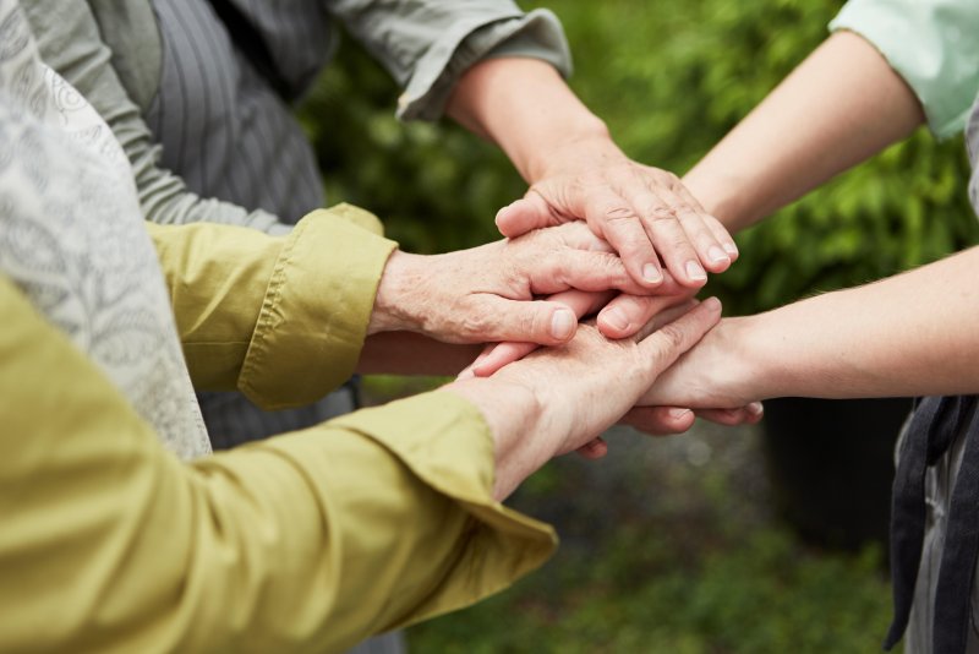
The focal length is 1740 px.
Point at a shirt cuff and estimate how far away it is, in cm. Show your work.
Position in the image: (461, 479)
Edge pixels: (408, 398), (508, 584)
Apparent span = sqrt((508 - 408)^2 + (584 - 398)^2) = 211 px
Real span ≈ 12.0 cm
Depth = focal length * real span / apparent span = 1740 * 12.0 / 211 = 99.0 cm
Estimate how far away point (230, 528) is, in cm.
91.4
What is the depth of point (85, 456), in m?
0.860
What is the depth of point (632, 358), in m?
1.225
